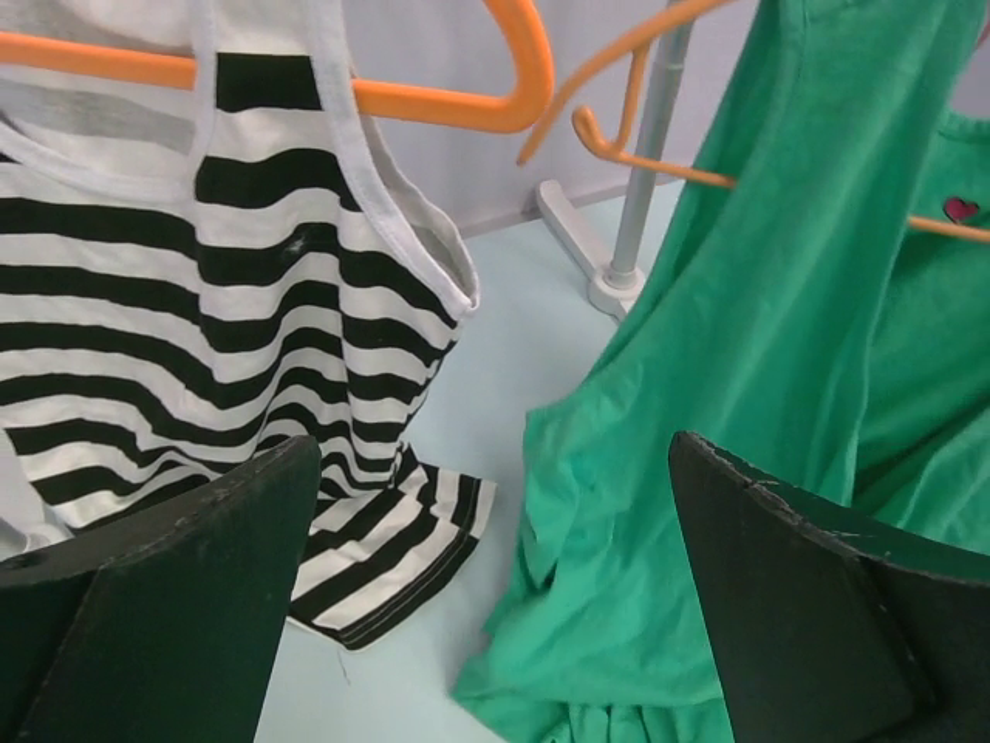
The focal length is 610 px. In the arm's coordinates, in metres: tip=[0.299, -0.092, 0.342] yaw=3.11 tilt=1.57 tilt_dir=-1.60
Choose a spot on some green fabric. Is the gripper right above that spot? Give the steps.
Green fabric: pixel (802, 332)
Going straight down, the gripper lands at: (487, 714)
Error right in the picture ≈ 0.154 m
Error up in the picture ≈ 0.127 m
Picture right, in the arm's axes = (cos(yaw), sin(yaw)) = (cos(3.11), sin(3.11)) = (-1.000, 0.032)
Picture up, in the arm's axes = (-sin(yaw), cos(yaw)) = (-0.032, -1.000)
Move = error right × picture right + error up × picture up = 0.154 × (-1.000, 0.032) + 0.127 × (-0.032, -1.000) = (-0.158, -0.122) m
Target = tip + move = (0.299, -0.092) + (-0.158, -0.122) = (0.141, -0.214) m
Distance to move = √((-0.158)² + (-0.122)²) = 0.200 m
Lined up (within 0.02 m)? 0.200 ≥ 0.02, so no
